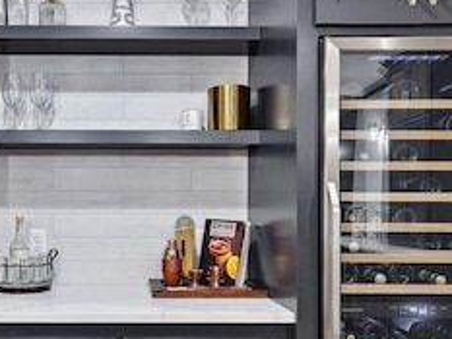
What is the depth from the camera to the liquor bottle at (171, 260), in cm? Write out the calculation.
Edges: (171, 239), (171, 286)
Actual size across the view ~ 18.7 cm
Size in pixels = 286 - 239 = 47 px
Focal length ~ 710 px
Distance from the camera = focal length * actual size / size in pixels = 710 * 18.7 / 47 = 282.5 cm
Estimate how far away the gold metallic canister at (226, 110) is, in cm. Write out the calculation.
Edges: (228, 83), (228, 131)
Actual size across the view ~ 18.7 cm
Size in pixels = 131 - 83 = 48 px
Distance from the camera = focal length * actual size / size in pixels = 710 * 18.7 / 48 = 276.6 cm
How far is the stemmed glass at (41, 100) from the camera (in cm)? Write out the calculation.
Edges: (43, 71), (41, 129)
Actual size across the view ~ 23.2 cm
Size in pixels = sqrt((43 - 41)**2 + (129 - 71)**2) = 58 px
Distance from the camera = focal length * actual size / size in pixels = 710 * 23.2 / 58 = 284.0 cm
